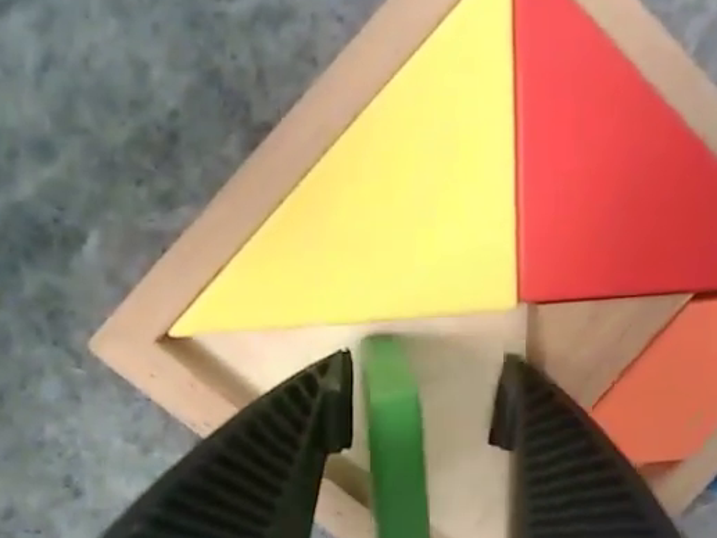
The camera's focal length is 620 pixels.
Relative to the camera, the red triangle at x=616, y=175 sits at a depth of 12.1 cm.
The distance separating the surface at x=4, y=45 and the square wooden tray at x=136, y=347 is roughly 6.1 cm.
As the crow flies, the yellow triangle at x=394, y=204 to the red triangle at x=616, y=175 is 4.5 cm.
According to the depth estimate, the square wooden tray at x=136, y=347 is 12.3 cm from the camera.
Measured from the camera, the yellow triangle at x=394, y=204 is 12.1 cm away.
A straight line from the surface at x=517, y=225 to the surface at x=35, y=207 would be 9.4 cm long.
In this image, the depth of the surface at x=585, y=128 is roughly 12.0 cm.
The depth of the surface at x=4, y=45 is 12.2 cm.
